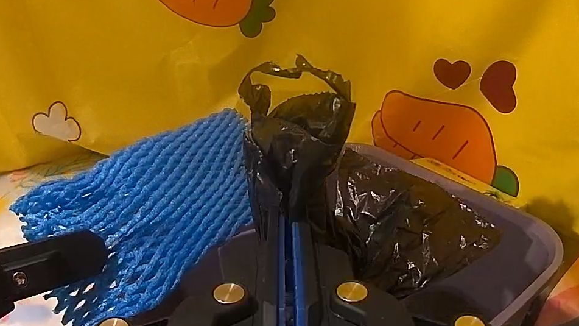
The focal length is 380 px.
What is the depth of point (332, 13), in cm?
47.8
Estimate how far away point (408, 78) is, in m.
0.374
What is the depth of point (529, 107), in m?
0.288
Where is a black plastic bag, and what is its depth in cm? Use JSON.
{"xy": [293, 143], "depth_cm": 12.0}
